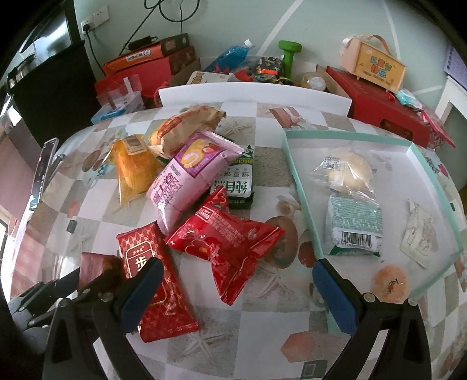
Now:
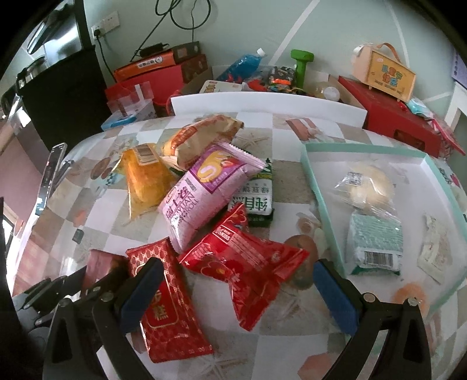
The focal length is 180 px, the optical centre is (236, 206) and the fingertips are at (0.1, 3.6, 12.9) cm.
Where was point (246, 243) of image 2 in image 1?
[224, 220]
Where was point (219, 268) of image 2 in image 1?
[201, 247]
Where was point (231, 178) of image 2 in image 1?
[212, 163]
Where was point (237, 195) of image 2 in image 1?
[219, 180]
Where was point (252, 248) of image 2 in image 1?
[229, 225]
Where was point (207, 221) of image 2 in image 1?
[190, 204]
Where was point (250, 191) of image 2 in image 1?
[231, 175]
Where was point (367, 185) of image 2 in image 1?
[344, 168]
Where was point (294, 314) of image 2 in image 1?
[275, 291]
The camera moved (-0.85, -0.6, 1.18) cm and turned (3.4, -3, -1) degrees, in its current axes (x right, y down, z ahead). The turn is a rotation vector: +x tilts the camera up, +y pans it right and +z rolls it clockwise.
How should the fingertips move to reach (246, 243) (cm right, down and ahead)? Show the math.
In image 1: (224, 220)
Lens distortion: small
With the camera's turn undone = (224, 220) rotated by (-3.4, 3, 1) degrees = (233, 231)
Shift in x = 233 - 246 = -13 px
Pixels from centre = 233 - 236 = -3 px
Depth = (focal length * move right - pixels from centre * move ahead) / shift = (180 * (-0.85) - (-3) * 1.18) / (-13) = (-153 - (-3.54)) / (-13) = -149.46 / (-13) = 11.5 cm
Right of the camera = (x - centre x) * depth / focal length = (246 - 236) * 11.5 / 180 = 0.6 cm
Down from the camera = (y - centre y) * depth / focal length = (243 - 206) * 11.5 / 180 = 2.4 cm
From the fingertips = (right, down, depth) - fingertips = (0.6, 2.4, 11.5) - (0.1, 3.6, 12.9) = (0.5, -1.2, -1.4) cm
Would closing now pinch that exact spot? maybe
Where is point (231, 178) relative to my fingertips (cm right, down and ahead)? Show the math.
In image 1: (212, 163)
Lens distortion: small
With the camera's turn undone = (212, 163) rotated by (-3.4, 3, 1) degrees = (222, 174)
Shift in x = 222 - 231 = -9 px, too small to triangulate
Depth: about 14.5 cm
Right of the camera = (x - centre x) * depth / focal length = (231 - 236) * 14.5 / 180 = -0.4 cm
Down from the camera = (y - centre y) * depth / focal length = (178 - 206) * 14.5 / 180 = -2.3 cm
From the fingertips = (right, down, depth) - fingertips = (-0.4, -2.3, 14.5) - (0.1, 3.6, 12.9) = (-0.5, -5.9, 1.6) cm
Would closing now pinch that exact spot? no
